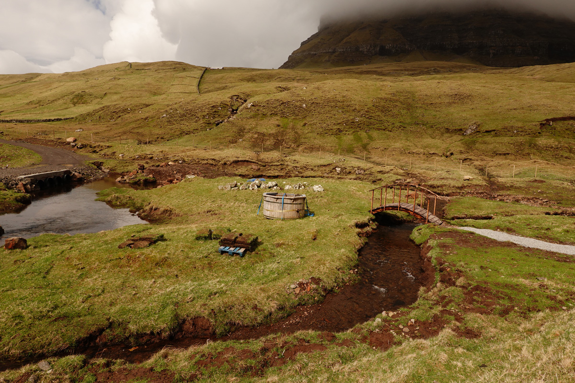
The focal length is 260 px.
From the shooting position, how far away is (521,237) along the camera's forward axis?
2291 cm

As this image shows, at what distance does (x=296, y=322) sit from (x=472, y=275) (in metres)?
11.4

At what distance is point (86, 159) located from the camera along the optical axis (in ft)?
222

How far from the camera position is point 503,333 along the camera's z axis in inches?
442

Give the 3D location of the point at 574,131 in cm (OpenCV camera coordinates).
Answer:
(7586, -1578, 6869)

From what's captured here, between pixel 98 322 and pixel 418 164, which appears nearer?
pixel 98 322

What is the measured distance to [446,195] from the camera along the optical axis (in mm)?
43031

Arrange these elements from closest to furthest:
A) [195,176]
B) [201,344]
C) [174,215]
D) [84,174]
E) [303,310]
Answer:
[201,344]
[303,310]
[174,215]
[195,176]
[84,174]

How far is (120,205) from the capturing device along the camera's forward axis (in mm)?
37438

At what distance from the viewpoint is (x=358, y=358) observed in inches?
395

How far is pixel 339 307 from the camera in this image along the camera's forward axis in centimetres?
1545

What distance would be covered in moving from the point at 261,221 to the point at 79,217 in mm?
23469

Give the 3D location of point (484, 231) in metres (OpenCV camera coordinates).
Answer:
(18.73, 3.80, 24.67)

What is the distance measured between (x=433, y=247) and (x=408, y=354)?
48.5 ft

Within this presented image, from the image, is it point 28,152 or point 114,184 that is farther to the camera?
point 28,152

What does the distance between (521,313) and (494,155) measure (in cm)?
6910

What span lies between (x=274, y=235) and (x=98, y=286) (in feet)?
42.3

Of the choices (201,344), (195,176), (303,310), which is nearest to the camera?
(201,344)

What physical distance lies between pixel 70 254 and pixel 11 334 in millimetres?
7732

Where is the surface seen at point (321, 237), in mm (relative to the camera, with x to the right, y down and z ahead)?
(3025, 4097, 23250)

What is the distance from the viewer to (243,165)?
62.5 m

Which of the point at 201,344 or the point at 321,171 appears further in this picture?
the point at 321,171

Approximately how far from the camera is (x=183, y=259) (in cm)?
1844
